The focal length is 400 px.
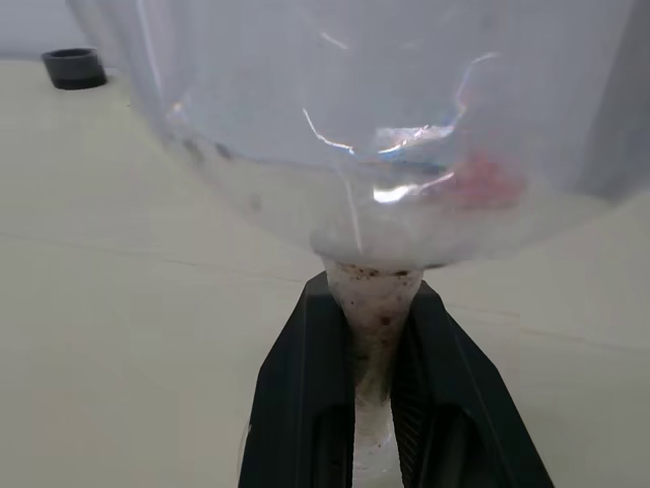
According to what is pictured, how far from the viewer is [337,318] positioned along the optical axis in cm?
6.9

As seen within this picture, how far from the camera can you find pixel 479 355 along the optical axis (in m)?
0.067

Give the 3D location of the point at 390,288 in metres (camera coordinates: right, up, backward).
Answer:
(0.012, -0.007, -0.066)

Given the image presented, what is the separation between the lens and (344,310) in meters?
0.070

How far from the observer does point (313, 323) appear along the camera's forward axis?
67mm

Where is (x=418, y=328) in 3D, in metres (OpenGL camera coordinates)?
(0.018, -0.014, -0.069)

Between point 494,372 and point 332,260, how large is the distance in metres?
0.032

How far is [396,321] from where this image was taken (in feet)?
0.231

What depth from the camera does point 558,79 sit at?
0.150 metres

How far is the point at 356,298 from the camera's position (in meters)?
0.068

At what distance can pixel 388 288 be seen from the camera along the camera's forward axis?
6.6 cm
